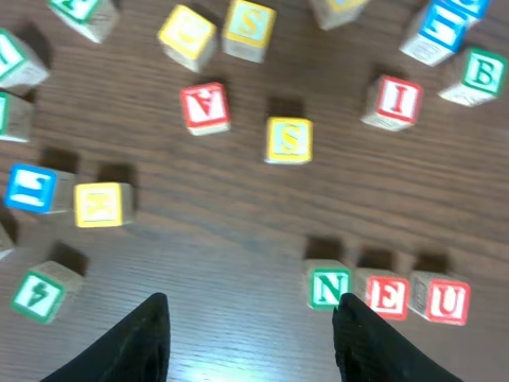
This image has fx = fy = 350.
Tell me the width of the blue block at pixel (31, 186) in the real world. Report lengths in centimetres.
roughly 3 centimetres
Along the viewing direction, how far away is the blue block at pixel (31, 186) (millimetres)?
237 millimetres.
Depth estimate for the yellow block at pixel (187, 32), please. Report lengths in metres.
Looks like 0.24 metres.
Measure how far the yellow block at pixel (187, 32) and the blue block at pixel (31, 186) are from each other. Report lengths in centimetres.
That's roughly 15 centimetres.
